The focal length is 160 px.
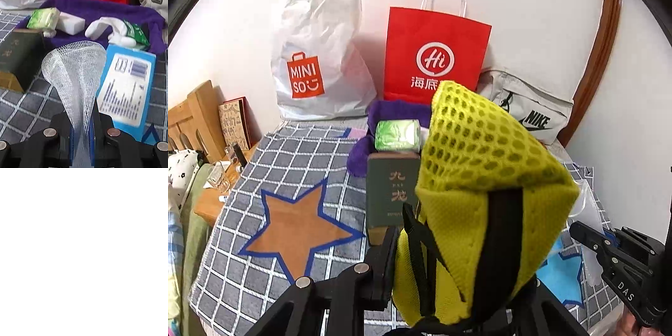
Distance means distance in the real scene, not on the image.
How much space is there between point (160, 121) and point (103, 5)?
35.5 cm

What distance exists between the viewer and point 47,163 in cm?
6.9

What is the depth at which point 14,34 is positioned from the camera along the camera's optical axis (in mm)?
306

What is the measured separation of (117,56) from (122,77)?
43 mm

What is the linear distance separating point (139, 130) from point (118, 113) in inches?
1.39

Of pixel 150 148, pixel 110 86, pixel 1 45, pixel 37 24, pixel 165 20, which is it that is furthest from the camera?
pixel 165 20

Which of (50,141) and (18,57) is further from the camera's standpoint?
(18,57)

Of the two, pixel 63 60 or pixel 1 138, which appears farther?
pixel 1 138

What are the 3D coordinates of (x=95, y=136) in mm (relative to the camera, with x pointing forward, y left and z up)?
(83, -6, -28)

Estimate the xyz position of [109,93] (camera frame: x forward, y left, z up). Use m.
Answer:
(0.218, -0.035, -0.013)

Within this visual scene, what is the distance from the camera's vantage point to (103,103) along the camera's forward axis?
210 mm

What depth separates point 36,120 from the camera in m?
0.259

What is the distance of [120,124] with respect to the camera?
191 mm

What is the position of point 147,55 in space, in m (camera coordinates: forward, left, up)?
(0.255, -0.108, 0.046)

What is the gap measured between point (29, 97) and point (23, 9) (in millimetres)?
368

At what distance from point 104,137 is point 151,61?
0.203 meters

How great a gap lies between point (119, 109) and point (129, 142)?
5.13 inches

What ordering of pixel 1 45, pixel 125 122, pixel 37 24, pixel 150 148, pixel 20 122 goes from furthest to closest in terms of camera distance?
pixel 37 24
pixel 1 45
pixel 20 122
pixel 125 122
pixel 150 148

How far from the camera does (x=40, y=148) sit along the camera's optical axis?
7.0 centimetres

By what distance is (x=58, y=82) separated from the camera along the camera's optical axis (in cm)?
11.5

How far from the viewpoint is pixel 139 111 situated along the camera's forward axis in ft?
0.654

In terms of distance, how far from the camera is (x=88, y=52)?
0.117 meters

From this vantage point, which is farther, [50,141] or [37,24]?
[37,24]
